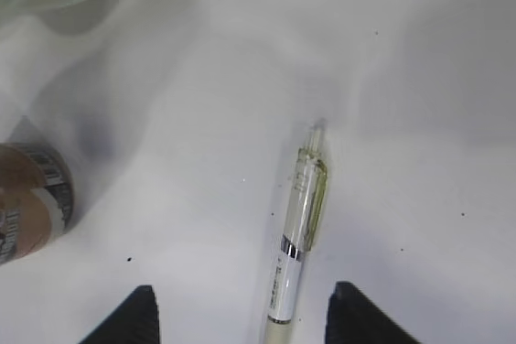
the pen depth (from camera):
21.6 cm
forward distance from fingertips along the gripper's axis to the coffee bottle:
6.9 cm
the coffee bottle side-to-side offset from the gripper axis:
Left 9.5 cm
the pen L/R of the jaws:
Right
